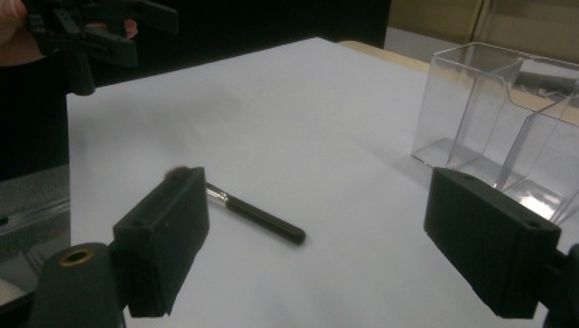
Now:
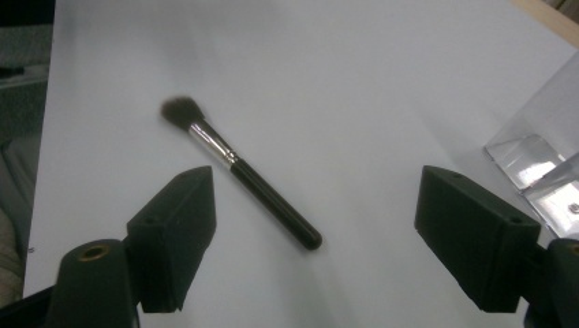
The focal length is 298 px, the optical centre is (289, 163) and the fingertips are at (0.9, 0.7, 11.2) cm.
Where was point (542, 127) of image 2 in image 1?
[446, 131]
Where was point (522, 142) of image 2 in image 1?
[437, 145]
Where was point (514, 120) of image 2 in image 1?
[419, 130]
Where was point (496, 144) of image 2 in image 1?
[418, 150]
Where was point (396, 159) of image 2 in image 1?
[349, 173]
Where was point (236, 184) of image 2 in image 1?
[232, 216]
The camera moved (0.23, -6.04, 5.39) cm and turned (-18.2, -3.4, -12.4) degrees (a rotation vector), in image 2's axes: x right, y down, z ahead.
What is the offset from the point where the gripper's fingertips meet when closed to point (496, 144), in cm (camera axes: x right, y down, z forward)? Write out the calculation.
In image 1: (418, 150)
Lens distortion: small
With the camera's turn undone = (418, 150) rotated by (18.2, 3.4, 12.4) degrees = (458, 83)
Parallax in y = 83 - 144 = -61 px
Pixels from centre = 83 - 163 = -80 px
Depth = (focal length * move down - pixels from centre * move ahead) / parallax = (298 * (-6.04) - (-80) * 5.39) / (-61) = (-1799.92 - (-431.2)) / (-61) = -1368.72 / (-61) = 22.4 cm
Right of the camera: about 15.7 cm
Down from the camera: about -1.5 cm
From the fingertips = (right, down, depth) - fingertips = (15.7, -1.5, 22.4) - (0.9, 0.7, 11.2) = (14.8, -2.2, 11.2) cm
Would closing now pinch that exact spot? no
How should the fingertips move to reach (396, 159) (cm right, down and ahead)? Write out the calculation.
In image 1: (349, 173)
Lens distortion: small
With the camera's turn undone = (349, 173) rotated by (18.2, 3.4, 12.4) degrees = (377, 92)
Parallax in y = 92 - 159 = -67 px
Pixels from centre = 92 - 163 = -71 px
Depth = (focal length * move down - pixels from centre * move ahead) / parallax = (298 * (-6.04) - (-71) * 5.39) / (-67) = (-1799.92 - (-382.69)) / (-67) = -1417.23 / (-67) = 21.2 cm
Right of the camera = (x - centre x) * depth / focal length = (396 - 289) * 21.2 / 298 = 7.6 cm
Down from the camera = (y - centre y) * depth / focal length = (159 - 163) * 21.2 / 298 = -0.3 cm
From the fingertips = (right, down, depth) - fingertips = (7.6, -0.3, 21.2) - (0.9, 0.7, 11.2) = (6.7, -1.0, 10.0) cm
Would closing now pinch that exact spot? no
